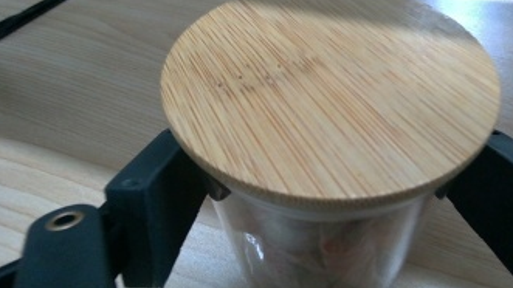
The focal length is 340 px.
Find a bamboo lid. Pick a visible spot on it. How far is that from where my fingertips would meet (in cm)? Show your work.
Where the fingertips would meet: at (323, 141), depth ≈ 11.2 cm
Bamboo lid: at (330, 87), depth ≈ 7.2 cm
Forward = object depth - fingertip depth = 7.2 - 11.2 = -4.0 cm
Right of the fingertips ≈ -0.2 cm
Down from the fingertips ≈ -1.4 cm
Distance = √(forward² + right² + down²) = √((-4.0)² + (-0.2)² + (-1.4)²) = 4.2 cm
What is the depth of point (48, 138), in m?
0.186
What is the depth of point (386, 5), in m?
0.093
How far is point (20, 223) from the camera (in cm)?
15.2
